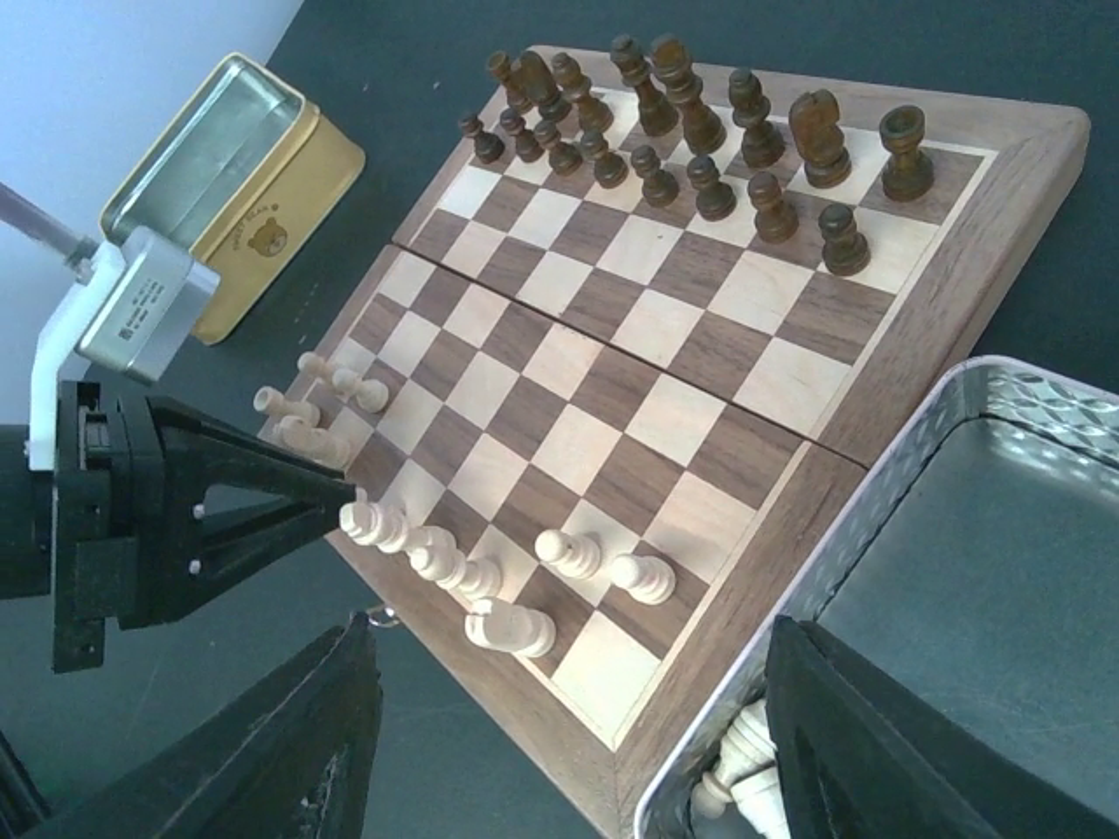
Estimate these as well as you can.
Query: Tell me if the light tan pawn located at (507, 628) would slide into a 3.6 cm opening without touching the sides. Reply YES or NO.
Result: YES
Query: When you look at this photo, can you tell me which of the two, the opposing chessmen located at (658, 117) or the light tan pawn located at (507, 628), is positioned farther away from the camera that took it?
Result: The opposing chessmen sits farther back.
Query: How far off is the board located at (833, 357) from the opposing chessmen located at (658, 117)?
Result: The distance is about 14.7 cm.
